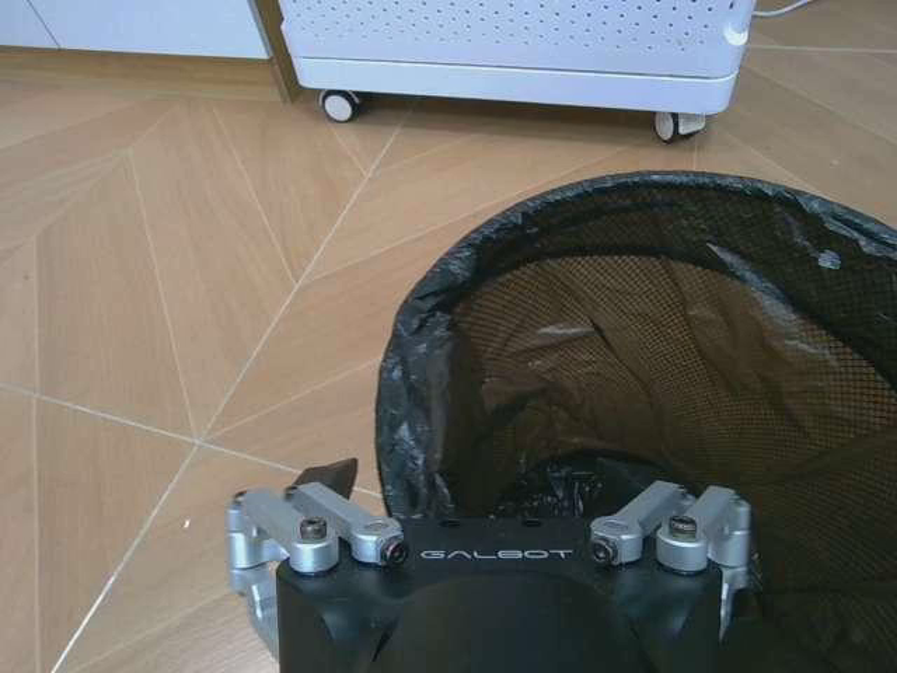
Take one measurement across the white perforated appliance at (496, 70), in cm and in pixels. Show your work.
Physical size ≈ 55.1 cm
Edge pixels: (297, 70), (737, 70)
Size in pixels = 737 - 297 = 440 px
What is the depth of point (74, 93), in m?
0.95
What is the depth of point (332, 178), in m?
0.73
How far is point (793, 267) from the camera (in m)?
0.25
